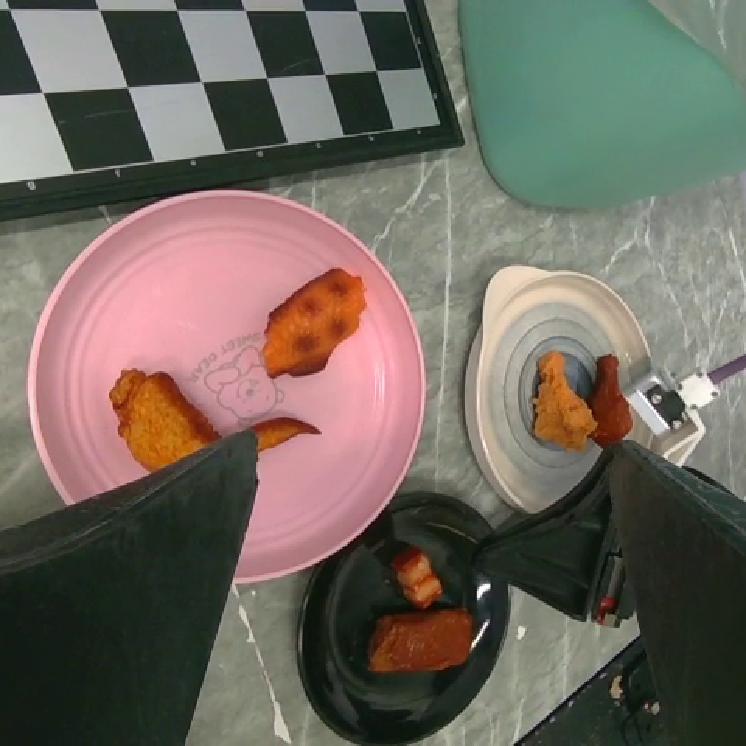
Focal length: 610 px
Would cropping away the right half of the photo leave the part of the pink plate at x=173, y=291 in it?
yes
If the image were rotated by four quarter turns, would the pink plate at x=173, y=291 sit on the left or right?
left
